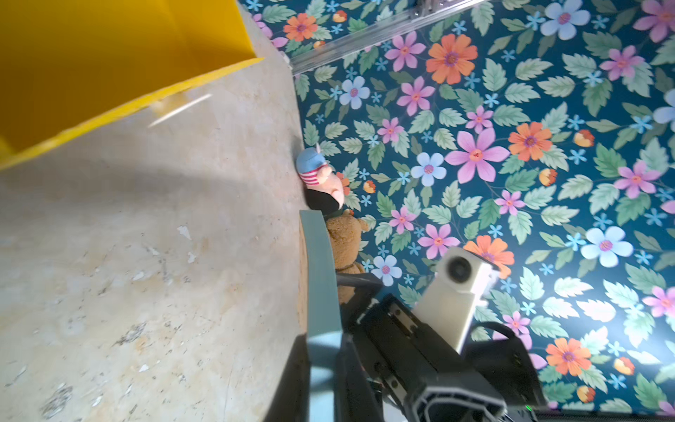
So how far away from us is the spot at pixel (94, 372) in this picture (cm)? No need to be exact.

Roughly 18 centimeters

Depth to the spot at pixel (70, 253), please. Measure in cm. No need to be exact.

Roughly 18 centimeters

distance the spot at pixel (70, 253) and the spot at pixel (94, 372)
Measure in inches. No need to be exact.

Roughly 3 inches

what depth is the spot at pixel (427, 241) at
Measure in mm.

Roughly 682 millimeters

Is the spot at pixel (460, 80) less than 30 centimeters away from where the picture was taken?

No

